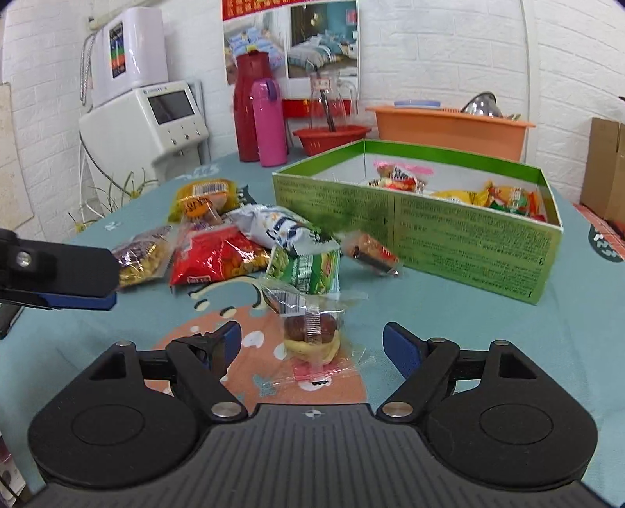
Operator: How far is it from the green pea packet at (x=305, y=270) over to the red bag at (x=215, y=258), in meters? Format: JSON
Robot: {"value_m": 0.096}
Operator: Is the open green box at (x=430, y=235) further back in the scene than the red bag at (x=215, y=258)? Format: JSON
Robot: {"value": false}
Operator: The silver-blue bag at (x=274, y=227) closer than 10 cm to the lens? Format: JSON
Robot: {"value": false}
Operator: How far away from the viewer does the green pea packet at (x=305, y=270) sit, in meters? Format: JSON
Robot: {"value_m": 0.204}
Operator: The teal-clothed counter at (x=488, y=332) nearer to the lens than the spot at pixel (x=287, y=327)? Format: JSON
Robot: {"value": false}
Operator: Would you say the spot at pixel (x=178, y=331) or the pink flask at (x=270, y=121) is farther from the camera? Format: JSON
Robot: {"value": "pink flask at (x=270, y=121)"}
